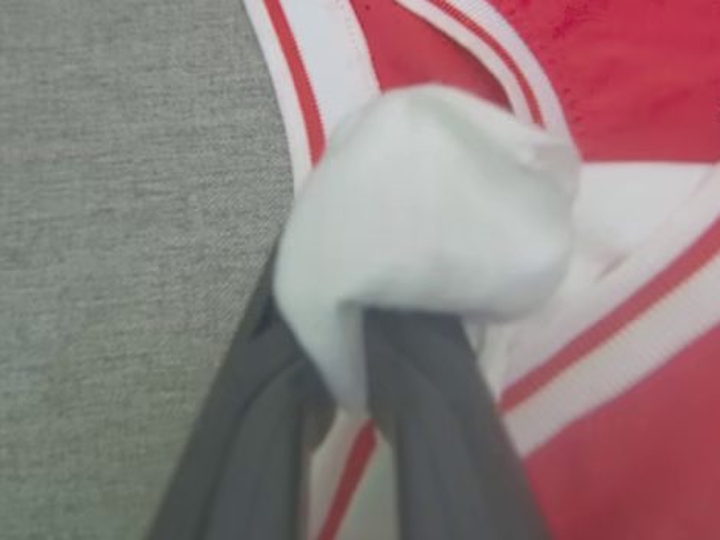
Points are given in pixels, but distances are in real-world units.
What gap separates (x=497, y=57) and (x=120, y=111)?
8.5 cm

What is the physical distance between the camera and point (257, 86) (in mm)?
169

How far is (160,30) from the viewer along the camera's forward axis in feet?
0.562

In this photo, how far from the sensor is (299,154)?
0.531ft

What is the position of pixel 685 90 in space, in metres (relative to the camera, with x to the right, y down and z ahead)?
(0.076, -0.042, 0.169)

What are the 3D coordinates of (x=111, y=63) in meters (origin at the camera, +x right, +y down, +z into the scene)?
(-0.056, -0.047, 0.169)

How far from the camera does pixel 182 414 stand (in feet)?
0.500

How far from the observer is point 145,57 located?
169 millimetres

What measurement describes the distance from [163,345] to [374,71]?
0.243 feet

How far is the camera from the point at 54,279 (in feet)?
0.513

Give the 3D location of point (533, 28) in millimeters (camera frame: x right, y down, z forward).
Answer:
(41, -57, 173)

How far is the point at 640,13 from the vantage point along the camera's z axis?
0.175 meters

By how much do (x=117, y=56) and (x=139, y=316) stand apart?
0.060 m

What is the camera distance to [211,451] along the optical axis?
69 millimetres

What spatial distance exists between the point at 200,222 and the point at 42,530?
0.064 metres

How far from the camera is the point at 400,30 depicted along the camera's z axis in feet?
0.560
